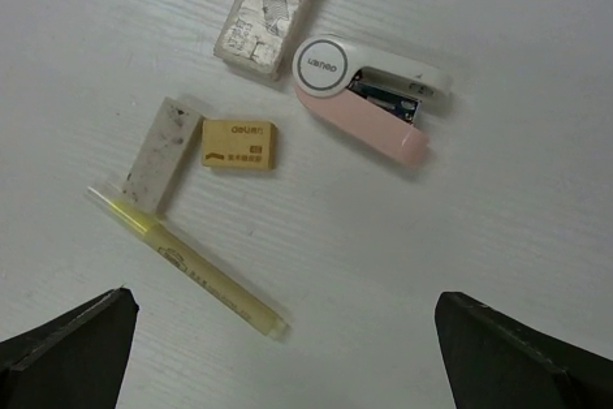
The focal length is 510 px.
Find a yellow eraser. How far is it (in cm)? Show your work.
Pixel: (238, 143)
Opposite edges: (202, 142), (274, 146)
Span in pixels = √((274 − 202)² + (146 − 142)²) = 72 px
Actual span ≈ 3.3 cm
Distance from the camera = focal length × actual span ÷ span in pixels = 510 × 3.3 ÷ 72 = 23.4 cm
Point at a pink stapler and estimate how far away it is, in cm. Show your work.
Pixel: (366, 89)
Opposite edges: (293, 66), (415, 114)
Span in pixels = √((415 − 293)² + (114 − 66)²) = 131 px
Actual span ≈ 5.4 cm
Distance from the camera = focal length × actual span ÷ span in pixels = 510 × 5.4 ÷ 131 = 21.0 cm
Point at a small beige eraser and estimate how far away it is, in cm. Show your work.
Pixel: (151, 180)
Opposite edges: (139, 208), (186, 107)
Span in pixels = √((186 − 139)² + (208 − 107)²) = 111 px
Actual span ≈ 5.3 cm
Distance from the camera = focal length × actual span ÷ span in pixels = 510 × 5.3 ÷ 111 = 24.4 cm
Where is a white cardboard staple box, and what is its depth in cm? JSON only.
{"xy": [273, 0], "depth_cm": 22.4}
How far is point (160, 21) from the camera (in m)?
0.25
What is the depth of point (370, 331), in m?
0.24
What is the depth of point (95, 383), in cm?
12.1
